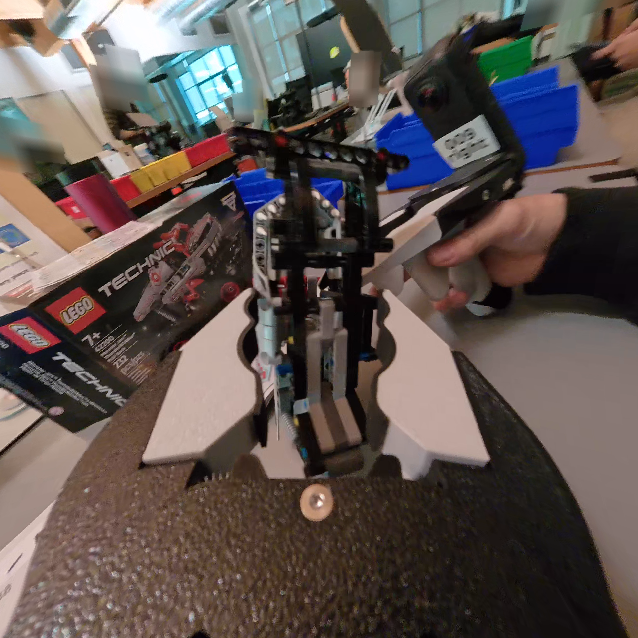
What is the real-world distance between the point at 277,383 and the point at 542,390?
18.3cm

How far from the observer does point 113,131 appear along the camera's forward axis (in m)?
2.013

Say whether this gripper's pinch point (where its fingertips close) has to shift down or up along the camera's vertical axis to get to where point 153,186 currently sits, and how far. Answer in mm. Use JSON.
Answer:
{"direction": "up", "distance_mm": 767}

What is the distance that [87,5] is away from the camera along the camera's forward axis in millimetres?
3558

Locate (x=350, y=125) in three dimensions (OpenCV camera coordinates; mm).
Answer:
(461, -2842, 3930)

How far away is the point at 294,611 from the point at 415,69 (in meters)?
0.279

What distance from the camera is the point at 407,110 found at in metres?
1.118

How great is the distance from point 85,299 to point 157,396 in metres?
0.230

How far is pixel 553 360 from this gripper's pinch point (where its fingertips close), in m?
0.186

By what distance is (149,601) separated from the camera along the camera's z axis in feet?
0.128

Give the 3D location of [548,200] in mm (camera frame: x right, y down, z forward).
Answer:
(154, -80, 179)

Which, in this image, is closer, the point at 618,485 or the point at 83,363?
the point at 618,485

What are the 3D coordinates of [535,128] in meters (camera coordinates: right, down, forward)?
(0.320, -0.282, 0.396)

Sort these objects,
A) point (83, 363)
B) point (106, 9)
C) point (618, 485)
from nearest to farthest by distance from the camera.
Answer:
point (618, 485), point (83, 363), point (106, 9)

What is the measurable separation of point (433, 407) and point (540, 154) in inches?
21.45

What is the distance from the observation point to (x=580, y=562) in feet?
0.151

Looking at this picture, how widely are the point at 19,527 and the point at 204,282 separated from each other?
0.889ft

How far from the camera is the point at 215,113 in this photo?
467.2 centimetres

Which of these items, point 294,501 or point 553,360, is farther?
point 553,360

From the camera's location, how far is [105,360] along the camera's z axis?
25.3cm

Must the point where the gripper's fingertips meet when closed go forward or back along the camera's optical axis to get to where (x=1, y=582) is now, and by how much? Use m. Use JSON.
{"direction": "forward", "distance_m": 0.042}

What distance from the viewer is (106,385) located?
0.266 metres

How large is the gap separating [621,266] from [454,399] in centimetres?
20.6

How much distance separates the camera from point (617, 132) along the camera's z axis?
0.669 meters

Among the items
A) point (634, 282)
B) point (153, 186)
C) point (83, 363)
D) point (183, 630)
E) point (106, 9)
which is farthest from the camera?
point (106, 9)

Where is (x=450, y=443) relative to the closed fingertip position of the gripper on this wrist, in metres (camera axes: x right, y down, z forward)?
(0.032, 0.044, -0.088)

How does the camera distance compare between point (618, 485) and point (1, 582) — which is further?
point (1, 582)
